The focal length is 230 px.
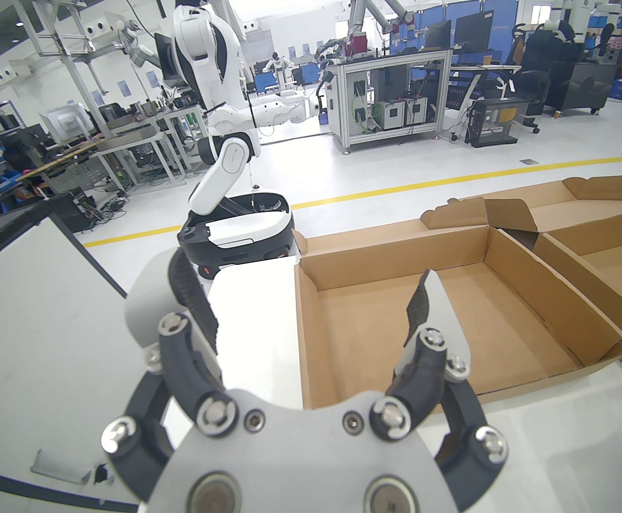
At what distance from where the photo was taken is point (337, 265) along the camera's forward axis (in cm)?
38.3

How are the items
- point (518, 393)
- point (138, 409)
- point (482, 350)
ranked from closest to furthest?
1. point (138, 409)
2. point (518, 393)
3. point (482, 350)

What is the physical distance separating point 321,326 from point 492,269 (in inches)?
11.55

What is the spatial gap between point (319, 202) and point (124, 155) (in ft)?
10.726

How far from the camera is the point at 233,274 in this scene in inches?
18.67

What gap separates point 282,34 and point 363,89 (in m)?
2.997

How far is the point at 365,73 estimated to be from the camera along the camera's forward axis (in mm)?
2533

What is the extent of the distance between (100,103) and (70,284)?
571.9 centimetres

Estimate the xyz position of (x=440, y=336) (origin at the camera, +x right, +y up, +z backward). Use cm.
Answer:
(4.8, -2.7, -8.1)

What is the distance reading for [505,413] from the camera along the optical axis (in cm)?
22.4

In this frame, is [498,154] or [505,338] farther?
[498,154]

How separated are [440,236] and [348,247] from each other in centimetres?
14.6

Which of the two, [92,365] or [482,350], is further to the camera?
[92,365]

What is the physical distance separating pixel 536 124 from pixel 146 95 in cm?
596.2

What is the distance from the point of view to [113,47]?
2.935 meters

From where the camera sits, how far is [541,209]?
489 mm

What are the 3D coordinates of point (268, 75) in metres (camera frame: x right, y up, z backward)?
(-0.684, 3.595, -4.384)

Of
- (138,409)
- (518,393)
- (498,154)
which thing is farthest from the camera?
(498,154)

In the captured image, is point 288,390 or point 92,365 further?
point 92,365

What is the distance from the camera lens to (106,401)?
395 mm

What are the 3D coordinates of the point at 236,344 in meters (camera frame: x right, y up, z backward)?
(-0.104, -0.131, -0.359)

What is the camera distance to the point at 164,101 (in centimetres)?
342.2

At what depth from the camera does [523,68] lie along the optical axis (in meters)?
2.512
